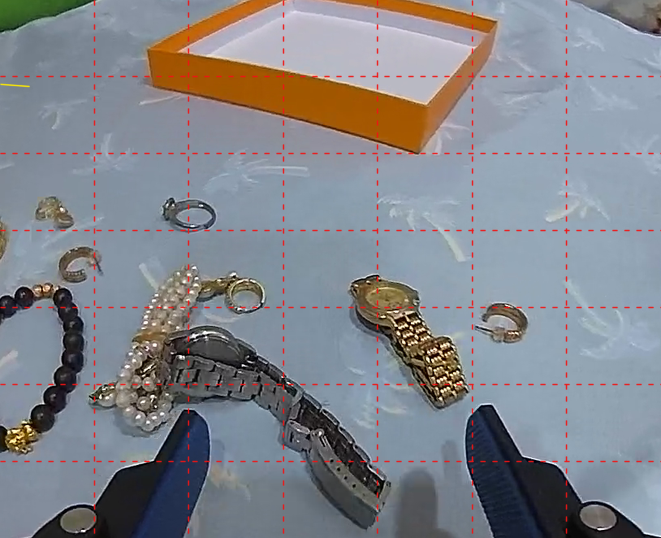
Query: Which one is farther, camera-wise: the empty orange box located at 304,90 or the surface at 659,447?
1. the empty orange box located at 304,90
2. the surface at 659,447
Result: 1
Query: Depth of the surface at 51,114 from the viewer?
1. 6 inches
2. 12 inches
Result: 2
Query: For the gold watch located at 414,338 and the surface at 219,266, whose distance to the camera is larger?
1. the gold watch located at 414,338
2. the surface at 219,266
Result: 2
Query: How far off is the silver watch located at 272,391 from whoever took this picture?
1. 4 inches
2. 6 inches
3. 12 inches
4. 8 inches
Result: 2
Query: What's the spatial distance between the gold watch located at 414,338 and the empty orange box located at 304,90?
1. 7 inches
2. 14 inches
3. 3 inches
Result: 1
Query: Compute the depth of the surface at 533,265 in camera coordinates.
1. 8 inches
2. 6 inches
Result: 1
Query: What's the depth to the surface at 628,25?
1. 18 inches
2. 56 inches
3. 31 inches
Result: 1
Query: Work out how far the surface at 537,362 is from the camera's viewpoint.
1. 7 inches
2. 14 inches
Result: 1
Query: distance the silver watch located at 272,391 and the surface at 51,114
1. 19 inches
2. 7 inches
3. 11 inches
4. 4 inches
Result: 3
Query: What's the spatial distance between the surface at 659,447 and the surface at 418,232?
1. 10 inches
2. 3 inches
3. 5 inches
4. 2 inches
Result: 3
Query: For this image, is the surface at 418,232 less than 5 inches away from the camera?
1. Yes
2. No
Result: 2
